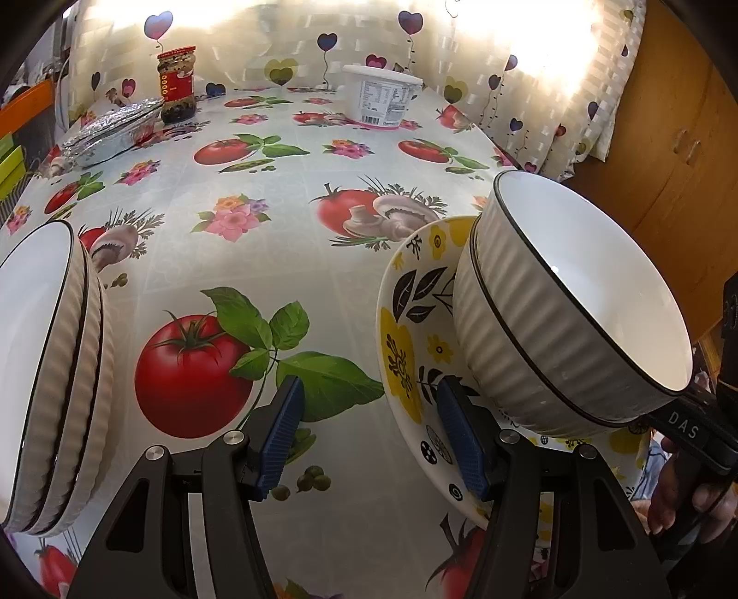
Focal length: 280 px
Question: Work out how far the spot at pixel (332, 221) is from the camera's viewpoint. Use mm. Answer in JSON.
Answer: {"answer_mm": 203}

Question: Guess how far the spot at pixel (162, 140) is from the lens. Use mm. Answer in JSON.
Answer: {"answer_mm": 262}

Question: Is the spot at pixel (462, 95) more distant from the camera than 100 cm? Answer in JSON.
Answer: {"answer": false}

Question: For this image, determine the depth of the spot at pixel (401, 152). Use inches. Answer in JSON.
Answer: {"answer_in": 12.2}

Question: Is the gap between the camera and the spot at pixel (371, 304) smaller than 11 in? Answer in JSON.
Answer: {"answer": true}

